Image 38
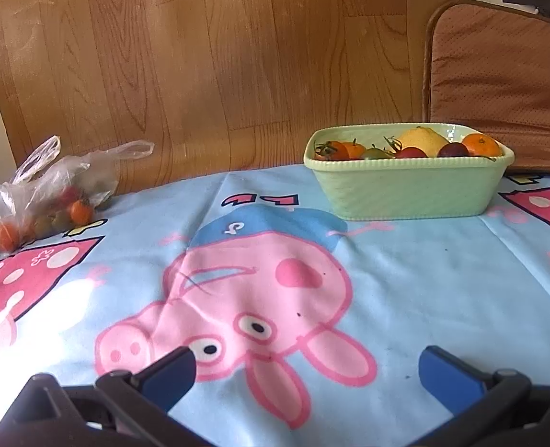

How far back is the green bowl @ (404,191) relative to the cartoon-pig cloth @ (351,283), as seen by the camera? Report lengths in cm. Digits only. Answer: 4.4
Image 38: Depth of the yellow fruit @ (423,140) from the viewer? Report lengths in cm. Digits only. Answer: 26.5
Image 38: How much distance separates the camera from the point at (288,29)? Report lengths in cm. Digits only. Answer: 42.0
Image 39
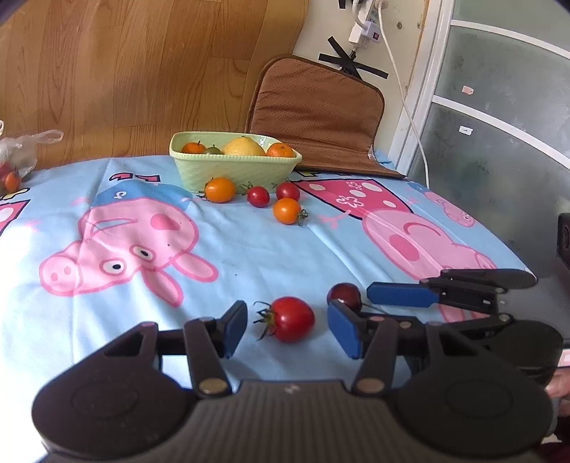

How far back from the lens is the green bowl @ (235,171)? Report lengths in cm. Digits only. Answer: 29.9
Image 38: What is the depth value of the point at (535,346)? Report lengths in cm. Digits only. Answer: 13.2
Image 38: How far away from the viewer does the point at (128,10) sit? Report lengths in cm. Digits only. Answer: 41.3
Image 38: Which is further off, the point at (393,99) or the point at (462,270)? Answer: point at (393,99)
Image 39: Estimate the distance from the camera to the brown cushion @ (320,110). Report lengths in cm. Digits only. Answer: 56.0
